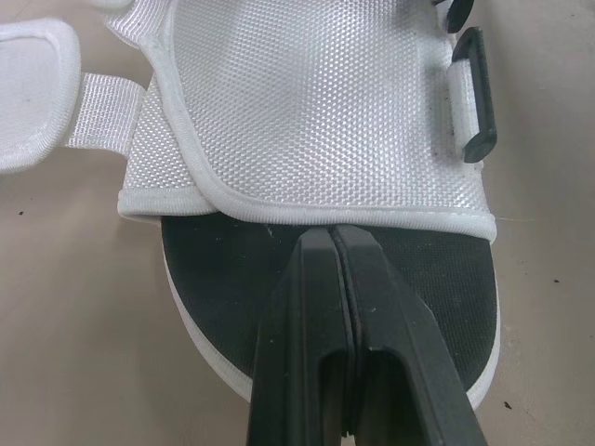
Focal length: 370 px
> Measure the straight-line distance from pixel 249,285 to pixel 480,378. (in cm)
6.3 cm
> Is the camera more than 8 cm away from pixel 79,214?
yes
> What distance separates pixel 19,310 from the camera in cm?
12.9 cm
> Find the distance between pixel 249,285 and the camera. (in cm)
9.7 cm
